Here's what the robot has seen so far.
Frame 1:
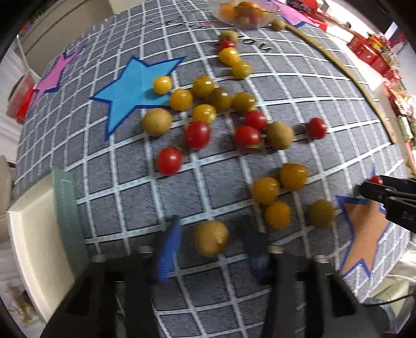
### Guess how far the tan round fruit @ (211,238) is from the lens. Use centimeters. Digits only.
10.0

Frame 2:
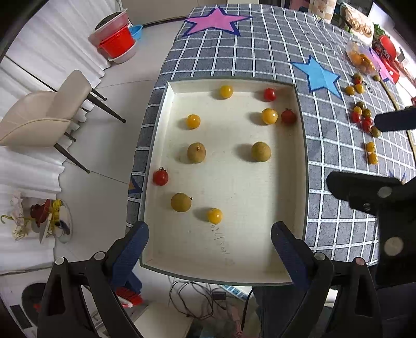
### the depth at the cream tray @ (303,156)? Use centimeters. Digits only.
18.5

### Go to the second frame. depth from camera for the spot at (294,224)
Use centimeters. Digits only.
19.0

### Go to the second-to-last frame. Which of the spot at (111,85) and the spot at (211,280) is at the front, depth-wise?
spot at (211,280)

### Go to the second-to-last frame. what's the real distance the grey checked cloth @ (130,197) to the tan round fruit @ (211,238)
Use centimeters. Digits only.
8.1

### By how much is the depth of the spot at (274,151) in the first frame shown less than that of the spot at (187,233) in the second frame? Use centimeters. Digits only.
7.6

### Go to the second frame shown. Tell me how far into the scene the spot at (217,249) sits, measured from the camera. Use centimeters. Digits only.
20.1

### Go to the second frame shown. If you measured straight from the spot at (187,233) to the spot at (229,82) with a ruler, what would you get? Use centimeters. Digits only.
23.7

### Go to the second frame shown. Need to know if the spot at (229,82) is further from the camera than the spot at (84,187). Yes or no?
no

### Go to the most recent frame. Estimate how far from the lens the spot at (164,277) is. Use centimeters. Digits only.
74.2

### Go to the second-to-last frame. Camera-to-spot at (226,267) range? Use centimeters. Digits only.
11.7

